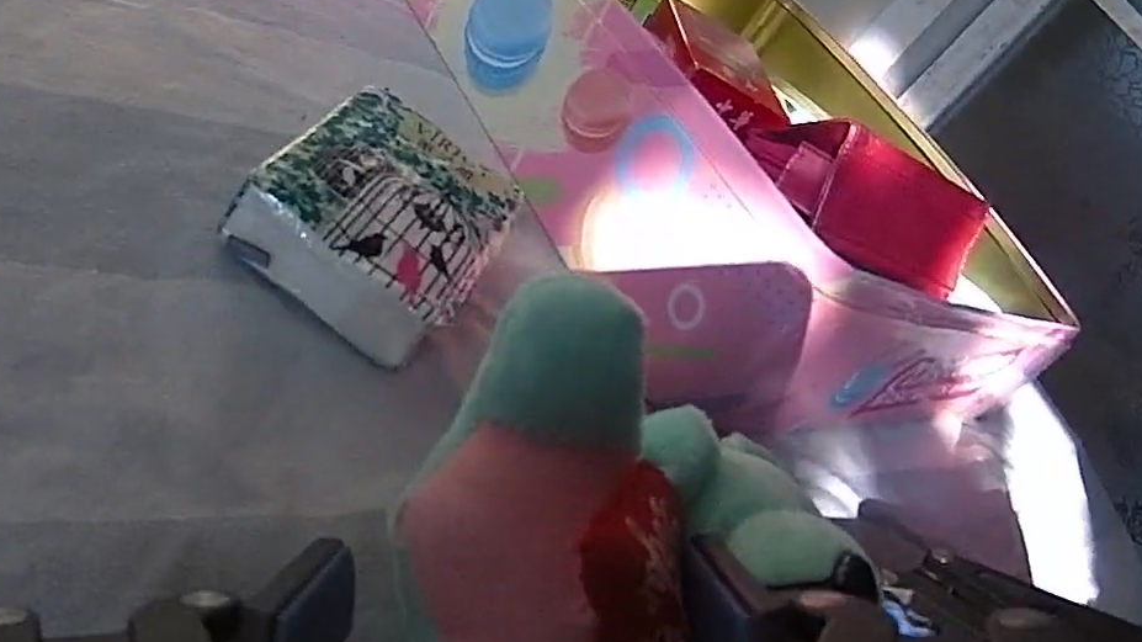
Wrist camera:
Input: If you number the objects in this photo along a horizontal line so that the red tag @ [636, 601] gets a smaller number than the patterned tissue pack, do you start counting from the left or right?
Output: right
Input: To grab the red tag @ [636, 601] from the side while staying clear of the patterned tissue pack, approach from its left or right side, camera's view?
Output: right
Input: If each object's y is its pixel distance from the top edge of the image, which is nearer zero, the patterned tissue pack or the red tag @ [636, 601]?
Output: the patterned tissue pack
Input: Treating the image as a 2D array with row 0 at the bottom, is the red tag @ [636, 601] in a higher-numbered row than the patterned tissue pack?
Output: no
